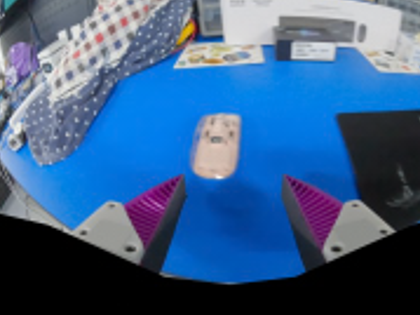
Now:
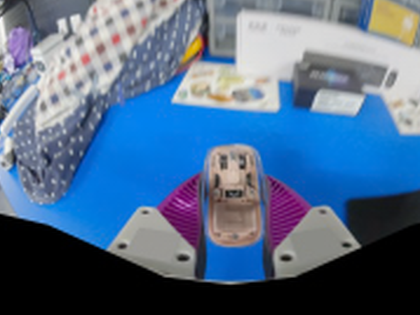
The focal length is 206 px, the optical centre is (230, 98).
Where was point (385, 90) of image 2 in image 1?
[359, 44]
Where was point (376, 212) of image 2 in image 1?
[367, 122]
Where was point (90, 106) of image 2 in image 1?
[102, 78]
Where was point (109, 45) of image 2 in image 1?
[118, 27]
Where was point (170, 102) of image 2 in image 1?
[172, 68]
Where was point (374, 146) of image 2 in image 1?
[352, 80]
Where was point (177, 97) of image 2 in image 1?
[177, 65]
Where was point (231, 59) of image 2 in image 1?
[219, 37]
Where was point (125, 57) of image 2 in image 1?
[132, 36]
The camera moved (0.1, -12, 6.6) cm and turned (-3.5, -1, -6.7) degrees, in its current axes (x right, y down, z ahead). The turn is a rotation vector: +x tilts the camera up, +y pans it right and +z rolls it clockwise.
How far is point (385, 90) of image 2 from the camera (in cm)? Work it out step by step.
In image 1: (359, 44)
Lens distortion: too large to triangulate
Estimated depth ≈ 41.1 cm
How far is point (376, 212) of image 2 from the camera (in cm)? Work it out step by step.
In image 1: (367, 122)
Lens distortion: too large to triangulate
Estimated depth ≈ 20.1 cm
